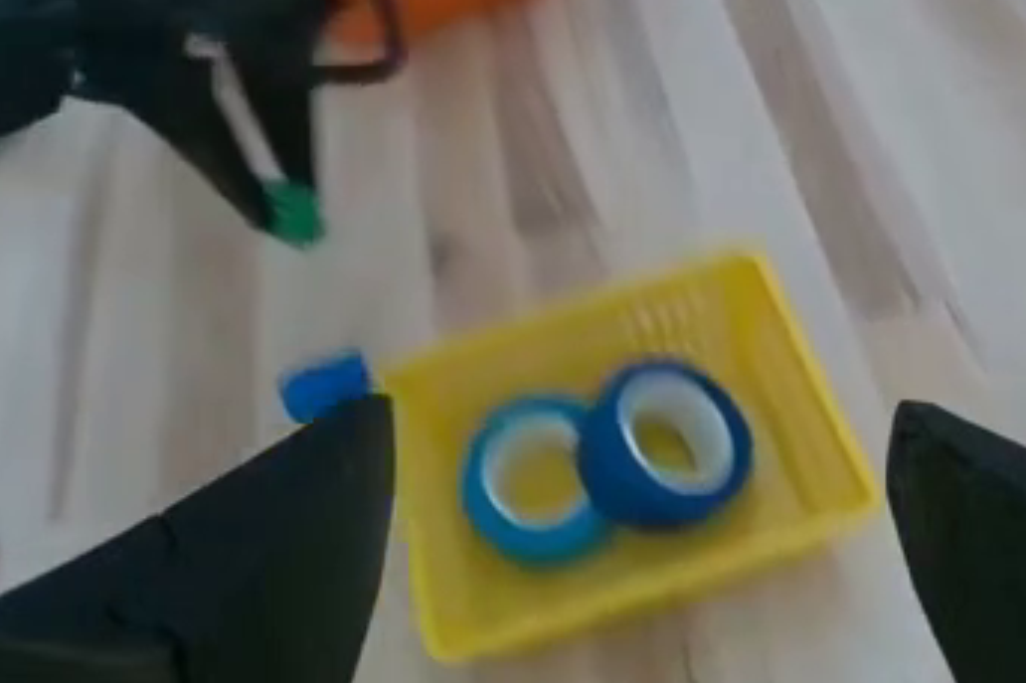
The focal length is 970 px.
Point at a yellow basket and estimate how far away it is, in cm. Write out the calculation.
Position in the image: (702, 314)
Edge pixels: (563, 306), (662, 603)
Apparent size = √((662 - 563)² + (603 - 306)²) = 313 px
Physical size ≈ 11.2 cm
Depth = focal length · physical size / apparent size = 970 · 11.2 / 313 = 34.7 cm
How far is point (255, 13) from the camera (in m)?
0.261
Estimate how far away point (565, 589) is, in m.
0.358
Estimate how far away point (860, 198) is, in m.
0.432
